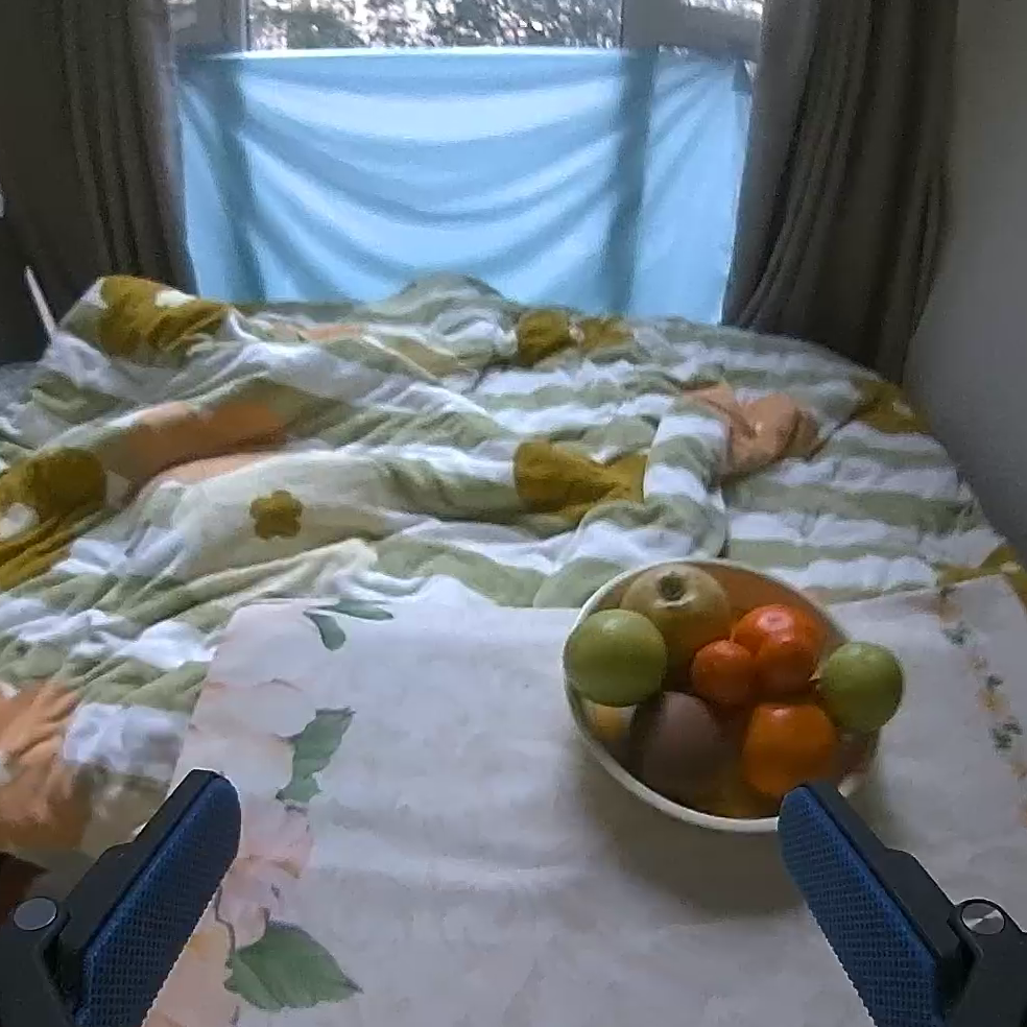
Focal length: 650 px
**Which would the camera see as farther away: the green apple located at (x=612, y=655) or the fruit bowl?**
The fruit bowl

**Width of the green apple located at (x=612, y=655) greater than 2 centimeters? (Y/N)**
Y

